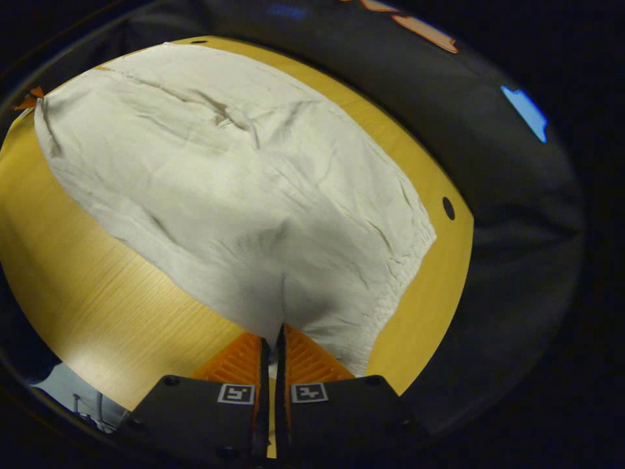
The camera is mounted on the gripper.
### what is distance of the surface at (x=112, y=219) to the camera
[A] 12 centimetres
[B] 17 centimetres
[A]

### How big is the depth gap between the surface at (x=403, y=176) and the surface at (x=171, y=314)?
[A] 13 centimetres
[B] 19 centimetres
[B]

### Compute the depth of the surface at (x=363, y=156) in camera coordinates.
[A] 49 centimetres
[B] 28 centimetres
[B]

